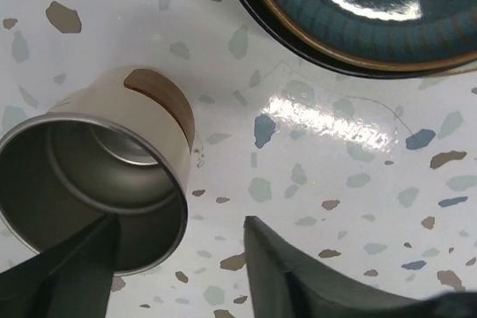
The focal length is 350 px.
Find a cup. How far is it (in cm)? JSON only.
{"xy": [109, 151], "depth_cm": 21.5}
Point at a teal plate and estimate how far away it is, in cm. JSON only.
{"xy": [383, 10], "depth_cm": 11.9}
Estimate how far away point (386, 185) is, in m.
0.211
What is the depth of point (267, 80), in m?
0.184
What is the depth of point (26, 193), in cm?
14.9
